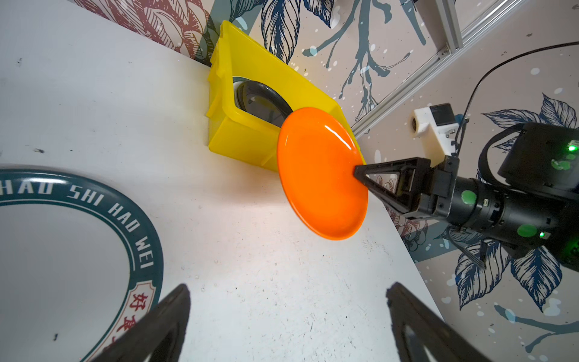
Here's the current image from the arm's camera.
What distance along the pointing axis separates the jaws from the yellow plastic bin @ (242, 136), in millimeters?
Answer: 239 millimeters.
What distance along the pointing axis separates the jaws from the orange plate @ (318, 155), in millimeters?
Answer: 172 millimeters.
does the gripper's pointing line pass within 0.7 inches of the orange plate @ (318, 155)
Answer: No.
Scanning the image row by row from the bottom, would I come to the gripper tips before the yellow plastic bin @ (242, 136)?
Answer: Yes.
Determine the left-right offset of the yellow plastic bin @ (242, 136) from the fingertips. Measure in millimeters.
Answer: Left 69 millimeters.
